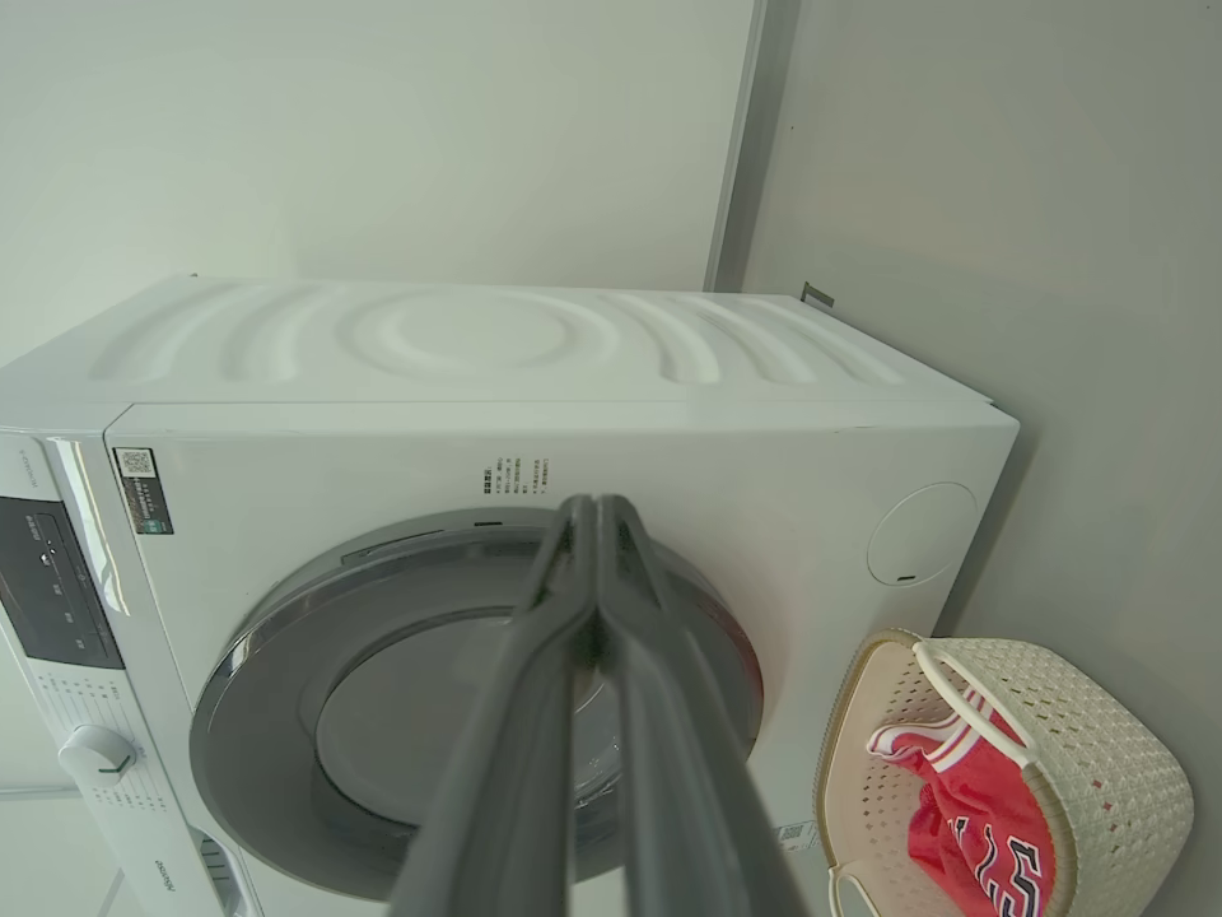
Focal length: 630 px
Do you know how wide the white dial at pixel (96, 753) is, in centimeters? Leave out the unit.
5.1

